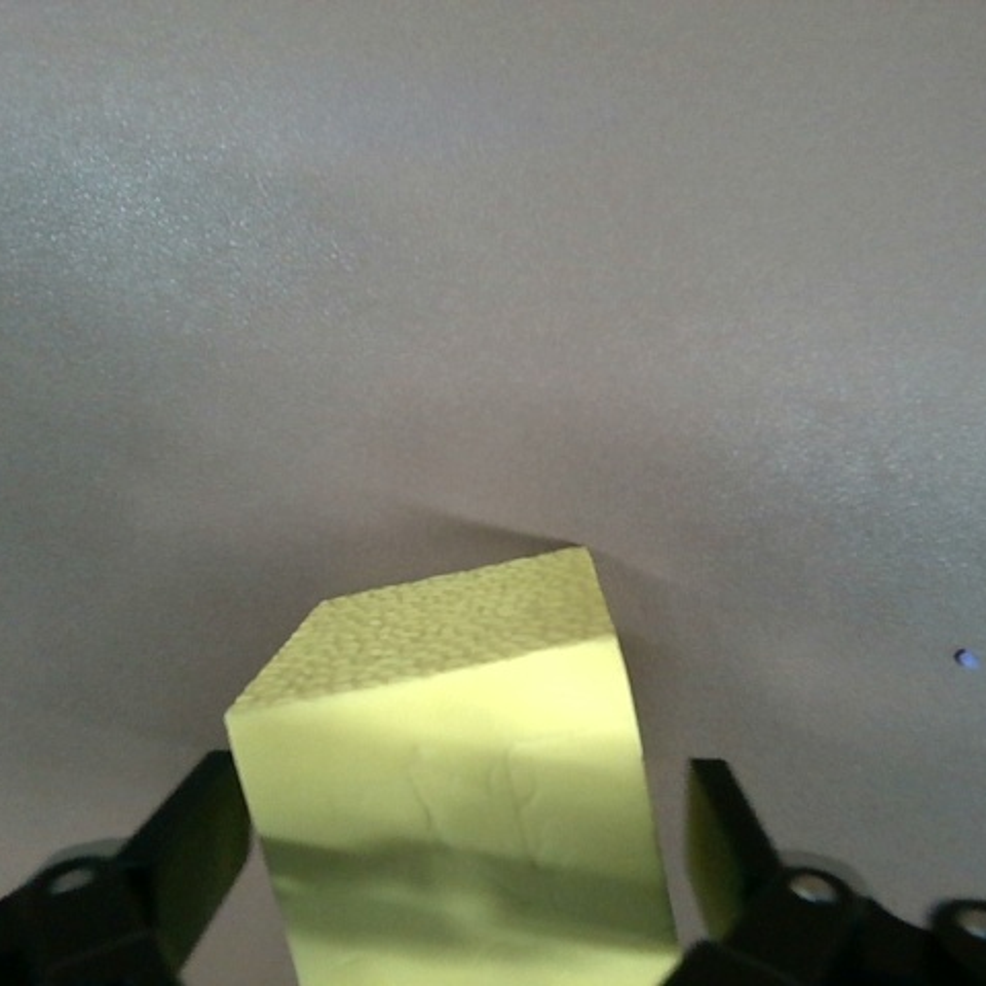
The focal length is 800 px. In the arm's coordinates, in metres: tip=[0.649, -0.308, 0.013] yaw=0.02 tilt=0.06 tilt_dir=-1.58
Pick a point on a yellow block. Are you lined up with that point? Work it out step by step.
Yellow block: at (436, 740)
Where the gripper would land: (468, 802)
Gap right in the picture ≈ -0.001 m
Gap up in the picture ≈ 0.034 m
Picture right, in the arm's axes = (cos(yaw), sin(yaw)) = (cos(0.02), sin(0.02)) = (1.000, 0.020)
Picture up, in the arm's axes = (-sin(yaw), cos(yaw)) = (-0.020, 1.000)
Move = gap right · picture right + gap up · picture up = -0.001 · (1.000, 0.020) + 0.034 · (-0.020, 1.000) = (-0.002, 0.034) m
New position = tip + move = (0.649, -0.308) + (-0.002, 0.034) = (0.647, -0.274) m
Length of the move = √((-0.002)² + 0.034²) = 0.034 m
Lined up (within 0.02 m)? 0.034 ≥ 0.02, so no
